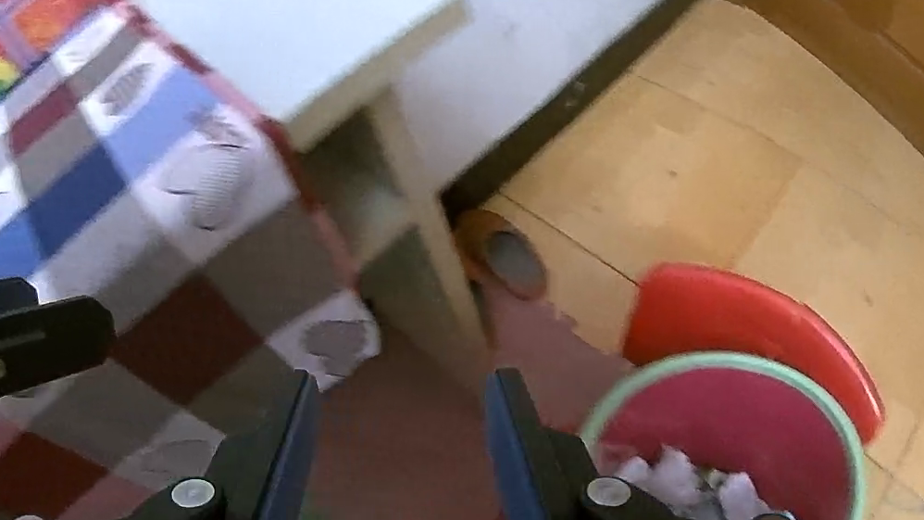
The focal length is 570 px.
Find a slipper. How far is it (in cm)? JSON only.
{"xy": [494, 249], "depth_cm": 104.5}
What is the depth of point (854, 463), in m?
0.310
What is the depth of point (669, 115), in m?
1.184
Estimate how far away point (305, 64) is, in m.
0.317
